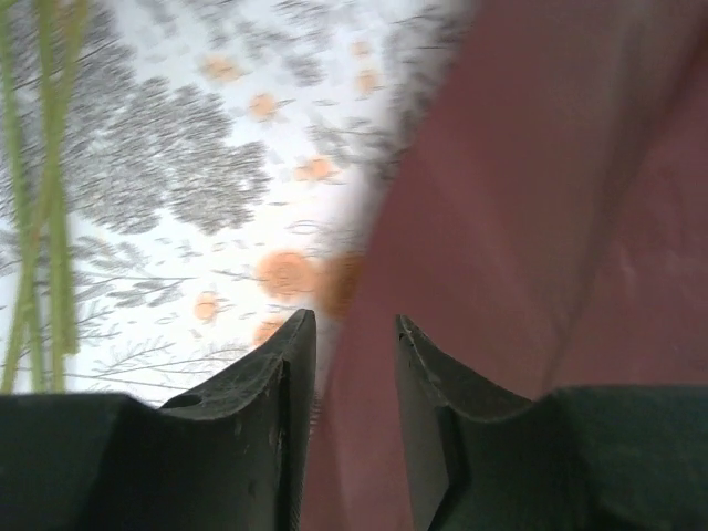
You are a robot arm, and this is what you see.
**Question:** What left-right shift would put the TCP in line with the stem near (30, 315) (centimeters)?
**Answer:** 16 centimetres to the left.

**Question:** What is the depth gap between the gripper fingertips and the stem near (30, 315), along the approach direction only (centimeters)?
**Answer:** 3 centimetres.

